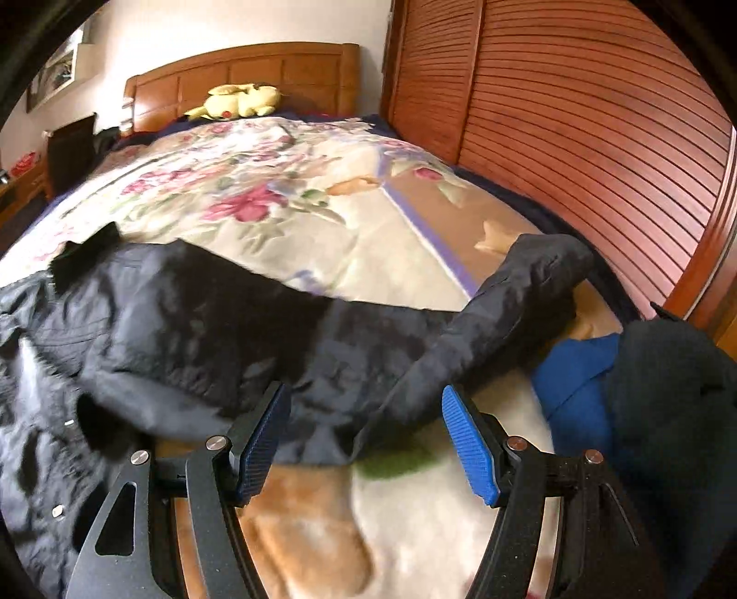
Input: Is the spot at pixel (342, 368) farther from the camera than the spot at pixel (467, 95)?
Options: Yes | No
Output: No
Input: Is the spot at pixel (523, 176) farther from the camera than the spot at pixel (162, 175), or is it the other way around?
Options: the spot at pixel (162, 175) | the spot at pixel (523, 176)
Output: the spot at pixel (162, 175)
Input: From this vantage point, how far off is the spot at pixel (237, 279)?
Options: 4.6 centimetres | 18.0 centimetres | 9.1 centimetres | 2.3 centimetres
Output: 18.0 centimetres
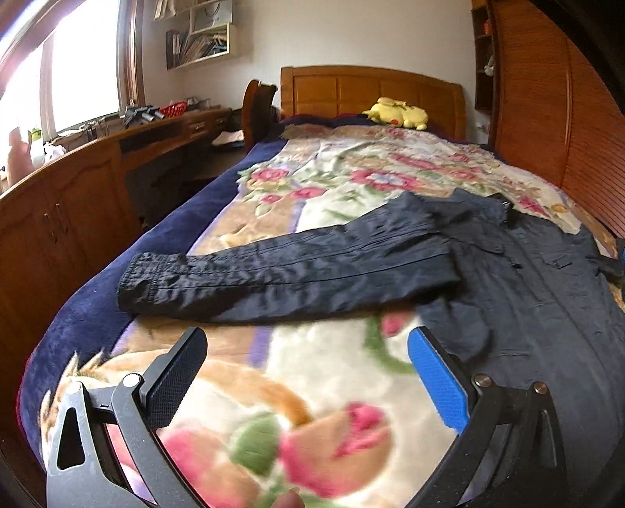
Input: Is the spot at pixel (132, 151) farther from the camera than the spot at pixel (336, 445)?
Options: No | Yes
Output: Yes
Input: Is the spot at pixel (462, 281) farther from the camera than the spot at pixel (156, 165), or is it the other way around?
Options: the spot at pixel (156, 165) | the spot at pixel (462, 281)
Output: the spot at pixel (156, 165)
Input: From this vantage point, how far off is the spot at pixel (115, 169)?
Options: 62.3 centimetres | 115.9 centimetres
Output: 62.3 centimetres
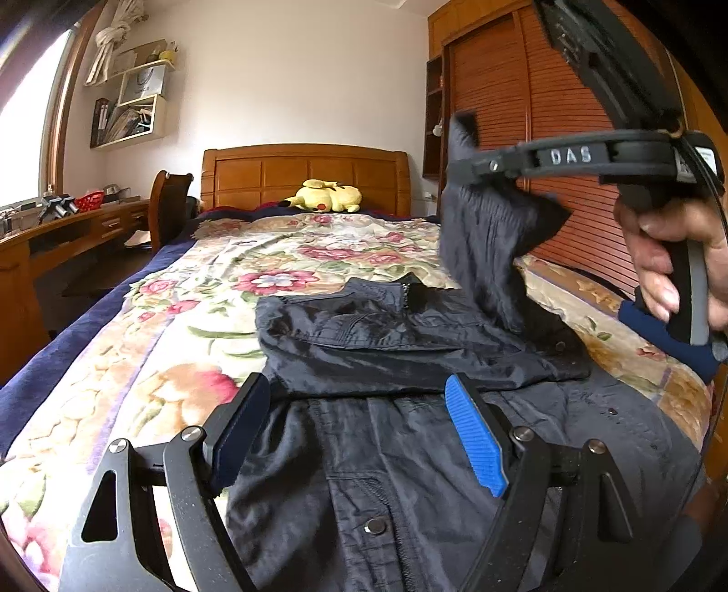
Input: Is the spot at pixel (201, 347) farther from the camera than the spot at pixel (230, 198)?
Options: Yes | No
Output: No
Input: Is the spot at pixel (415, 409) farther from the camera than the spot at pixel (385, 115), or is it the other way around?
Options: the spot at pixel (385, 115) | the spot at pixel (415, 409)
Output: the spot at pixel (385, 115)
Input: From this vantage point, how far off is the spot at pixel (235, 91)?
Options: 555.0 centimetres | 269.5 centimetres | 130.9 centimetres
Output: 130.9 centimetres
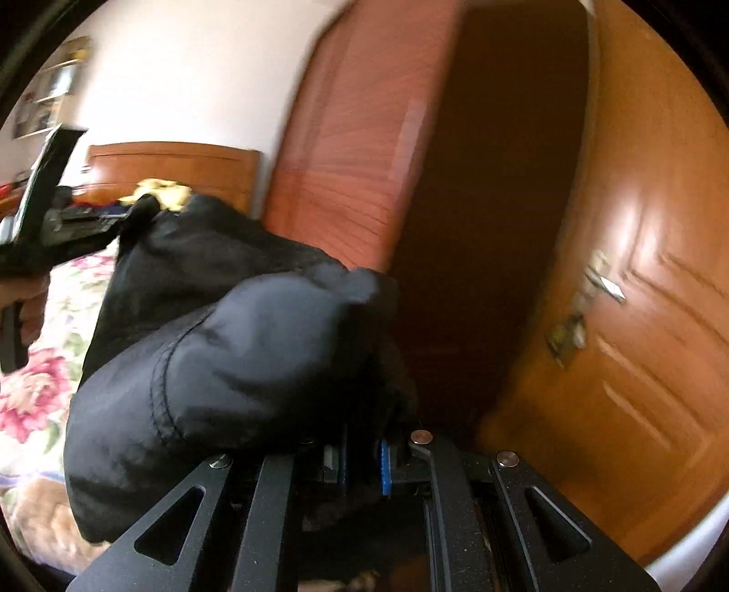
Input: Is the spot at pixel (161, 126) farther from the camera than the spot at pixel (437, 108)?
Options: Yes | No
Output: Yes
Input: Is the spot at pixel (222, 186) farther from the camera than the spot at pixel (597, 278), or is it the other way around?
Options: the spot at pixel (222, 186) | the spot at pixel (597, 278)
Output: the spot at pixel (222, 186)
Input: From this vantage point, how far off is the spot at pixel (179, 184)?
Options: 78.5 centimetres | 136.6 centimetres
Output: 136.6 centimetres
